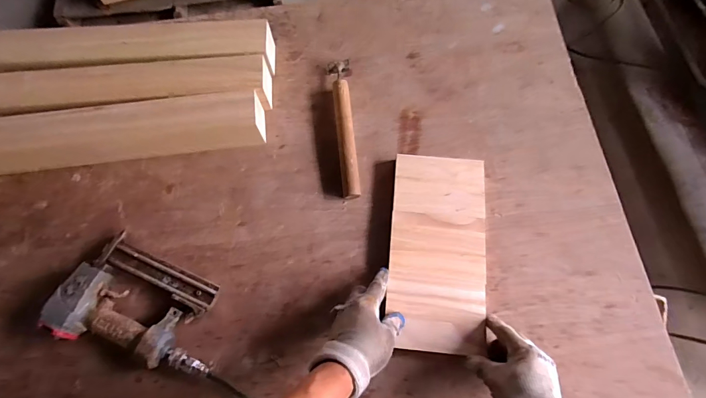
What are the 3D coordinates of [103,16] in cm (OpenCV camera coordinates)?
(-112.4, -82.0, 162.7)

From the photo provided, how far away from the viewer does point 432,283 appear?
0.603 meters

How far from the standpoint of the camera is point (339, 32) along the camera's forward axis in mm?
767

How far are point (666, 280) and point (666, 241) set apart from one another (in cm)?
16.3

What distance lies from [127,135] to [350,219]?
442mm

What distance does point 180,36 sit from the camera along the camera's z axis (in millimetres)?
740

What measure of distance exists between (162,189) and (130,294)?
187 mm

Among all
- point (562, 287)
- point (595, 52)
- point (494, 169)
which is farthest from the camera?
point (595, 52)

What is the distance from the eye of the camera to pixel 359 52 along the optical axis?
0.759 meters

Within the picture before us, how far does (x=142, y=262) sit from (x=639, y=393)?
0.785 meters

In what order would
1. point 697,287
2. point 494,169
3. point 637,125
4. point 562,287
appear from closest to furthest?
point 562,287 → point 494,169 → point 697,287 → point 637,125

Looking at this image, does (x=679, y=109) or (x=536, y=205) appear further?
(x=679, y=109)

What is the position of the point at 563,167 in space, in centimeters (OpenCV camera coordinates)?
(37.1, -5.7, 66.8)

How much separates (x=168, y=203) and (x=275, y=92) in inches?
11.53

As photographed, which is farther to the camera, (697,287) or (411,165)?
(697,287)

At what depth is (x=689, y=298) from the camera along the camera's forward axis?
138.5 centimetres

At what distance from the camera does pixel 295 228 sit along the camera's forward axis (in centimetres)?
64.9

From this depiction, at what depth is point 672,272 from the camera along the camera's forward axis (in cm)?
160.2

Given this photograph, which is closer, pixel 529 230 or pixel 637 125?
pixel 529 230

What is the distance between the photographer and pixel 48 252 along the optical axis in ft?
2.121

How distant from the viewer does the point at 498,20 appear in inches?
30.91

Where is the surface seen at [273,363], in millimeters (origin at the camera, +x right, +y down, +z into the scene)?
(-124, 255, 590)

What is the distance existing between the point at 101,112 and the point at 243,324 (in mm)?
439
